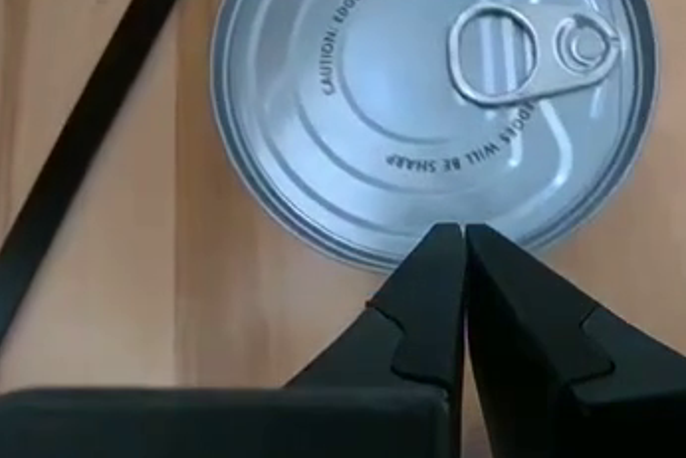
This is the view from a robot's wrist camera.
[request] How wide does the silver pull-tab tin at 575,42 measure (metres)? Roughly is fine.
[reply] 0.02
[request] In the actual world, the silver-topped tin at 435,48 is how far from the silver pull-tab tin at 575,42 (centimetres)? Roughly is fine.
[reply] 3
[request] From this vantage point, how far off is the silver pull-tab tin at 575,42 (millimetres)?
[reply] 134
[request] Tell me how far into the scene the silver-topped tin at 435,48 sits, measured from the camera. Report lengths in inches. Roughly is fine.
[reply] 5
